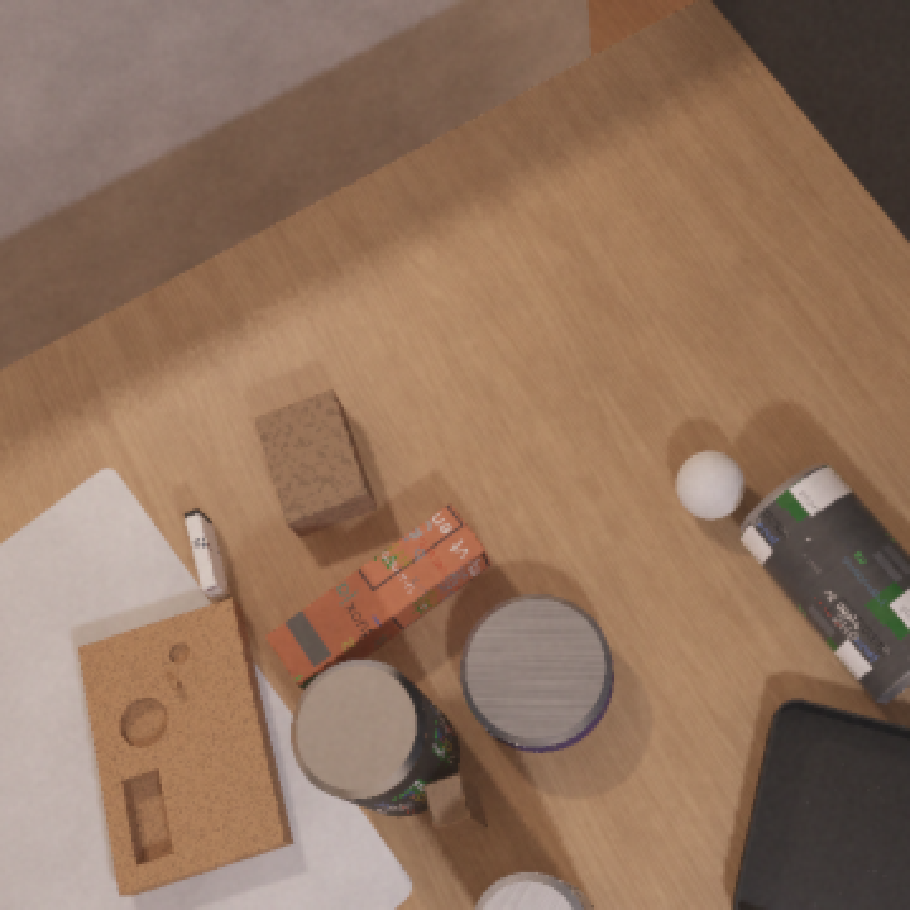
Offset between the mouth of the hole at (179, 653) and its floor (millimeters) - 5 mm
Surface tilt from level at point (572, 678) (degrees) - 0°
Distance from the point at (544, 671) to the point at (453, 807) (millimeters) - 95 mm
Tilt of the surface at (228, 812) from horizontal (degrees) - 0°
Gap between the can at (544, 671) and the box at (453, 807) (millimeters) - 28 mm
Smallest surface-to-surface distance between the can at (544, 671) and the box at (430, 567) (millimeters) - 29 mm
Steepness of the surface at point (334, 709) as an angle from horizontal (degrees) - 0°
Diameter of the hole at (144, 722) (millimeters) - 28 mm
